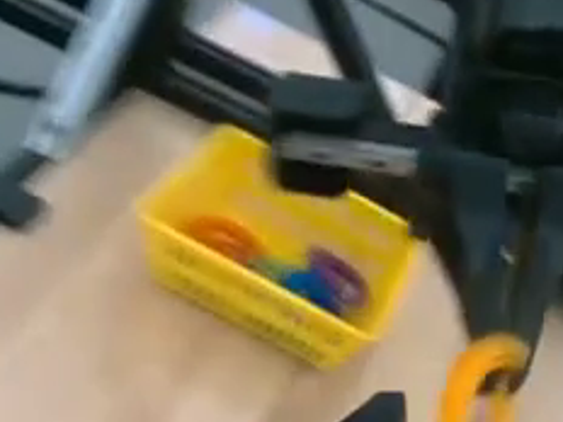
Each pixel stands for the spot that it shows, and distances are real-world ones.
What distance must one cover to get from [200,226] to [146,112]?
13.0cm

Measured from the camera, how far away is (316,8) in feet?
1.789

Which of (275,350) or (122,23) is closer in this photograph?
(275,350)

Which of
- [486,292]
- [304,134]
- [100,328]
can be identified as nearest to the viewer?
[486,292]

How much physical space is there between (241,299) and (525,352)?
0.252m

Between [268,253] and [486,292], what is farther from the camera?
[268,253]

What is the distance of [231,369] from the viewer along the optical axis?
472mm

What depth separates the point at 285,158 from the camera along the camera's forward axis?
294mm

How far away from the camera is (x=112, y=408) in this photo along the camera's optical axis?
435 mm

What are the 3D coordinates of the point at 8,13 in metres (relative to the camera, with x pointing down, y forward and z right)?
(-0.143, 0.646, -0.195)

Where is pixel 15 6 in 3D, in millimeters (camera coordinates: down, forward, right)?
(-148, 644, -189)

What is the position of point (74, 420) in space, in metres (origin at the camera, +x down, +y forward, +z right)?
(0.109, 0.425, -0.105)

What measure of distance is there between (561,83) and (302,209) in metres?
0.305

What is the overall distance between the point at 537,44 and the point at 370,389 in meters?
0.291

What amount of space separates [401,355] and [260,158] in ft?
0.545

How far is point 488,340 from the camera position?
0.800ft

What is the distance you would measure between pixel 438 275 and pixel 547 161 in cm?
31.6

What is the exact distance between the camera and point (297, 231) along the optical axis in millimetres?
558

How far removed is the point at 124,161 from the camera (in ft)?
1.889

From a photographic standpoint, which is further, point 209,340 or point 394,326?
point 394,326

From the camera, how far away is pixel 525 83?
0.895 feet

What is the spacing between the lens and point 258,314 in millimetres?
478

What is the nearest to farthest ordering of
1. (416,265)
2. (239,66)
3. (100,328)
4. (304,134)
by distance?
1. (304,134)
2. (100,328)
3. (416,265)
4. (239,66)
